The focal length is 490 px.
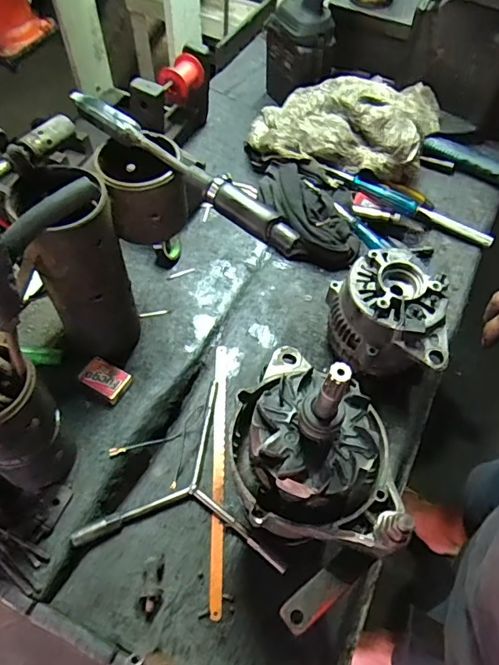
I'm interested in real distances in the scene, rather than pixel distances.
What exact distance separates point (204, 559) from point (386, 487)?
0.231 metres

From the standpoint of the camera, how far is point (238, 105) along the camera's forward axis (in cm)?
92.8

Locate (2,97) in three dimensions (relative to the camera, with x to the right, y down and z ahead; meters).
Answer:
(-0.744, -0.708, 1.466)

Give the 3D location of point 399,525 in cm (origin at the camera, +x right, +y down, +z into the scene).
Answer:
(10.3, 13.3, 33.6)

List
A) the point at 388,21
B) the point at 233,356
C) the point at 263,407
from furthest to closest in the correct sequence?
the point at 388,21 > the point at 233,356 > the point at 263,407

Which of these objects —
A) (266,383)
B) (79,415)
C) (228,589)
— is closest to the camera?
(266,383)

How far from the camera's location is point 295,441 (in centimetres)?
37.5

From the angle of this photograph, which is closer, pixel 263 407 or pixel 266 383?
pixel 263 407

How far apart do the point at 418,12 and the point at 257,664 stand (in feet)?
3.062

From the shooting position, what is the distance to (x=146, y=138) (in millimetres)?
477

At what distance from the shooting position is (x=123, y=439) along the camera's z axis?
0.576 metres

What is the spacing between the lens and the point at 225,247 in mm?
735

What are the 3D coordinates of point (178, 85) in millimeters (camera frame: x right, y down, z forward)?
(-109, -381, 751)

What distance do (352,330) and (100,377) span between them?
30.9 cm

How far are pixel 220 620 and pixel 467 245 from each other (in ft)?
2.062

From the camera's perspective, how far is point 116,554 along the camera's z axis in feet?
1.671

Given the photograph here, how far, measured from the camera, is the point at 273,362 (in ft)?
1.543

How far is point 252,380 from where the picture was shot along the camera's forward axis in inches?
24.91

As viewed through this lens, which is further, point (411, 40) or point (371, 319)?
point (411, 40)

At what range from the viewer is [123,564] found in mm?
505

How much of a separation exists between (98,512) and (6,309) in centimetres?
27.3

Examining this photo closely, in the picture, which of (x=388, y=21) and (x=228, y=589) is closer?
(x=228, y=589)
